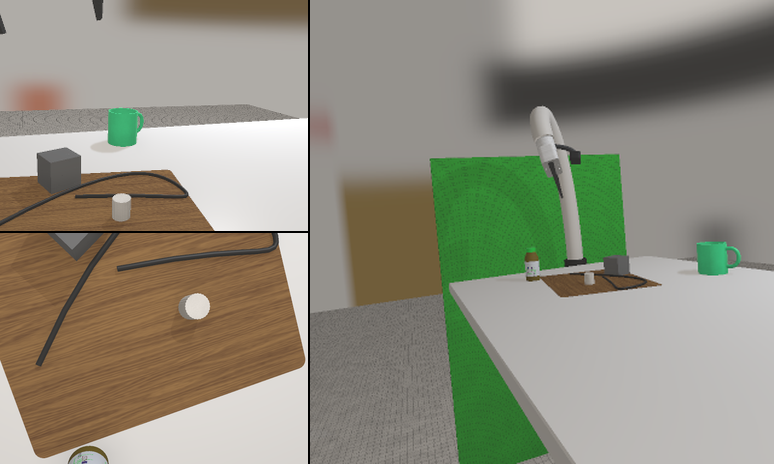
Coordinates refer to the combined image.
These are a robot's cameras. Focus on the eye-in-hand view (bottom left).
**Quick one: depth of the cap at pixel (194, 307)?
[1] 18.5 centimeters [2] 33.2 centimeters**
2

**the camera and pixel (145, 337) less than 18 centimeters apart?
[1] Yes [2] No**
2

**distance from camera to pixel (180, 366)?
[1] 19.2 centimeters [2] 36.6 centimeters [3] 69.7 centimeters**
2

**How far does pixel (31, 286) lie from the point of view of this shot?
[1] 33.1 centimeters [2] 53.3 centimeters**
1

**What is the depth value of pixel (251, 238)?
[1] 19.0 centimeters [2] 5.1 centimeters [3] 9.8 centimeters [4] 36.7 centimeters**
4

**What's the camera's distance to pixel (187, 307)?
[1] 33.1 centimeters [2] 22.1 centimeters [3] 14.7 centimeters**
1

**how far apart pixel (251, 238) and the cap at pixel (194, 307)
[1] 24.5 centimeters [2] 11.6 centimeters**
2

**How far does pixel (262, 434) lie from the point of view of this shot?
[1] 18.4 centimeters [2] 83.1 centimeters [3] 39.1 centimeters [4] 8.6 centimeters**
3

